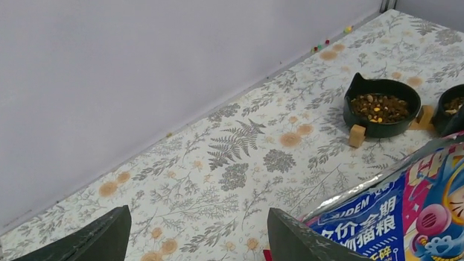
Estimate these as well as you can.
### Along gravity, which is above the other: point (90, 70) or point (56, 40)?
Point (56, 40).

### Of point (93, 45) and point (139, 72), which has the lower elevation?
Point (139, 72).

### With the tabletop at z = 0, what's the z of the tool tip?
~369 mm.

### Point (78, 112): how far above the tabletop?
~154 mm.

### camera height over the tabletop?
~495 mm.

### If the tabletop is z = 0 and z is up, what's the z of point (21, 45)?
~299 mm.

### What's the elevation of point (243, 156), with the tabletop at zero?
~0 mm.

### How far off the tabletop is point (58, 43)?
~278 mm.

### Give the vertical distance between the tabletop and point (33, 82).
~241 mm.

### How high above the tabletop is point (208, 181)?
~0 mm.

